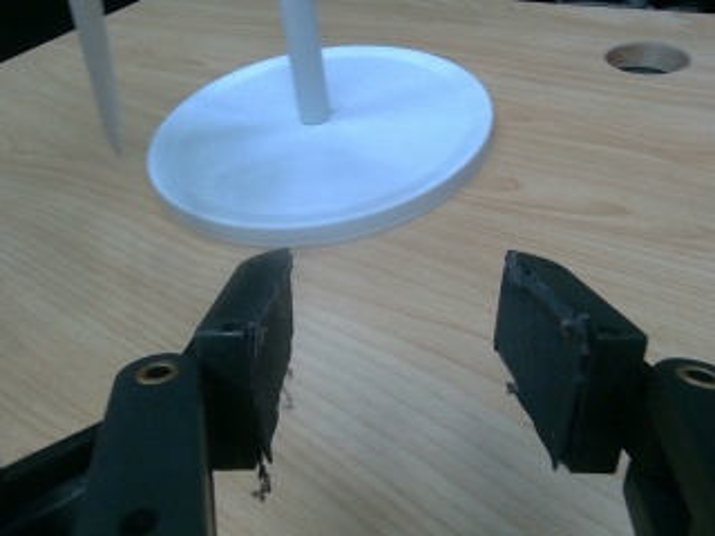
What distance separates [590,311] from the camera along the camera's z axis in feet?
0.253

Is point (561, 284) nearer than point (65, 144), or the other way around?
point (561, 284)

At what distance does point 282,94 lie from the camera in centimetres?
33.0

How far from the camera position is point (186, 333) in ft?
0.672

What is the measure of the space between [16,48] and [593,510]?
2.491ft

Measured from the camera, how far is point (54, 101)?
0.396 meters

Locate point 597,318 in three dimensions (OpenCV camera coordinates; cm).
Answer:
(3.7, 0.8, 7.5)

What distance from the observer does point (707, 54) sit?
0.318 m

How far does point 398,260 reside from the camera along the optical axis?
22.1 centimetres

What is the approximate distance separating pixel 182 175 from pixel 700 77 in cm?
31.9

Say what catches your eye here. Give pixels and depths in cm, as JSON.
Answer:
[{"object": "pole", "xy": [307, 59], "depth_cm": 26.8}]

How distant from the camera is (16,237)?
0.880 ft

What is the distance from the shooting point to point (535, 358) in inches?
3.43

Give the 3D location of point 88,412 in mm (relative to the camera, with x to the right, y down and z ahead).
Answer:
(-103, 55, 184)

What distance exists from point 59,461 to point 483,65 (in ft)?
1.161

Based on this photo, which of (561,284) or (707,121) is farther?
(707,121)

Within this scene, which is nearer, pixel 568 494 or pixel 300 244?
pixel 568 494

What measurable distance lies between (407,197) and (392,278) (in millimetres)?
44
